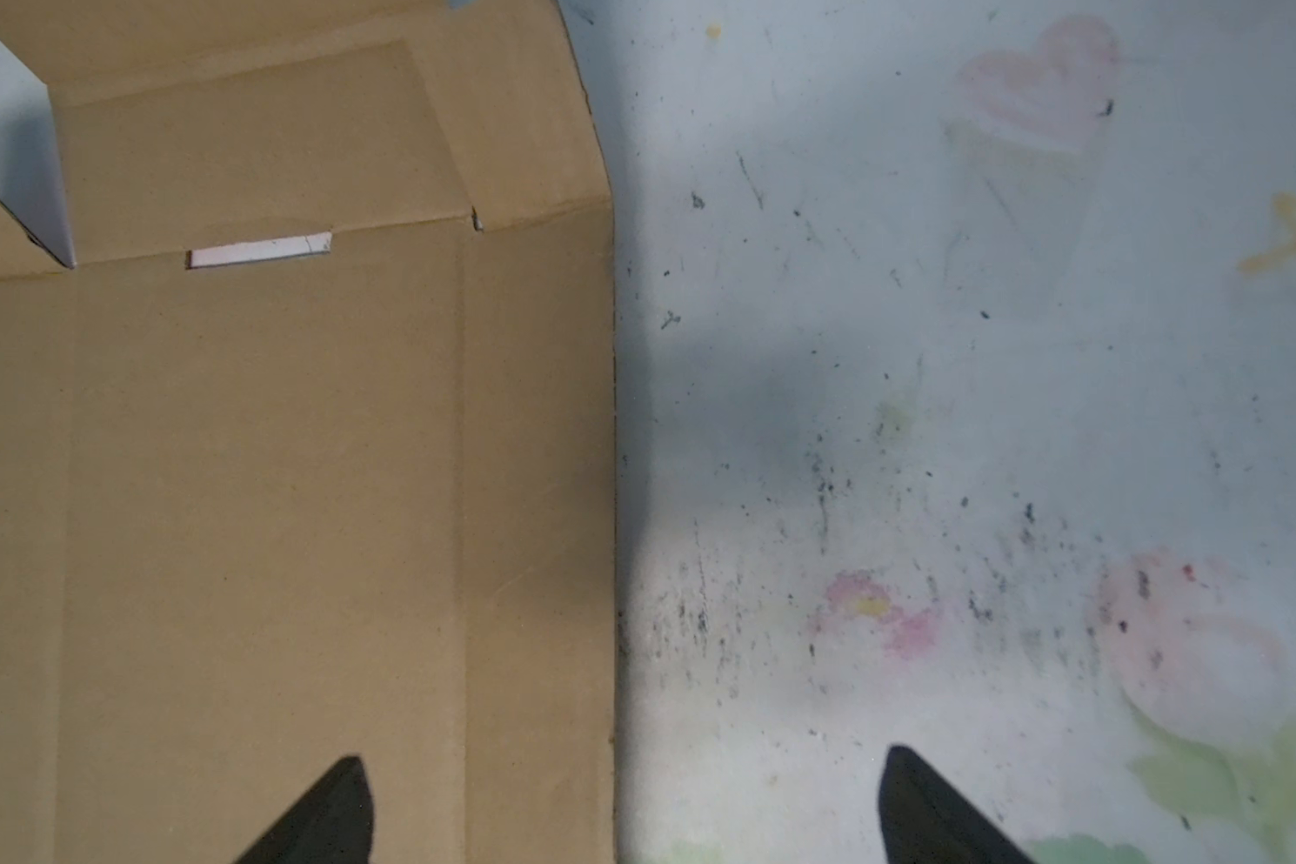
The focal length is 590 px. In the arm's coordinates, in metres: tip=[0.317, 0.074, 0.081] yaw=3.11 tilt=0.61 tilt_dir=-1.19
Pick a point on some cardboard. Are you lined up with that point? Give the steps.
Cardboard: at (174, 489)
Spot straight below the gripper: (679, 665)
Gap right in the image ~ -0.174 m
Gap up in the image ~ 0.046 m
Image right, in the arm's axes = (cos(yaw), sin(yaw)) = (cos(3.11), sin(3.11)) = (-1.000, 0.032)
Image up, in the arm's axes = (-sin(yaw), cos(yaw)) = (-0.032, -1.000)
Move = gap right * image right + gap up * image up = -0.174 * (-1.000, 0.032) + 0.046 * (-0.032, -1.000) = (0.173, -0.052) m
New position = tip + move = (0.317, 0.074) + (0.173, -0.052) = (0.490, 0.022) m
Length of the move = sqrt(0.173**2 + (-0.052)**2) = 0.181 m
Lined up (within 0.02 m)? 0.181 >= 0.02, so no
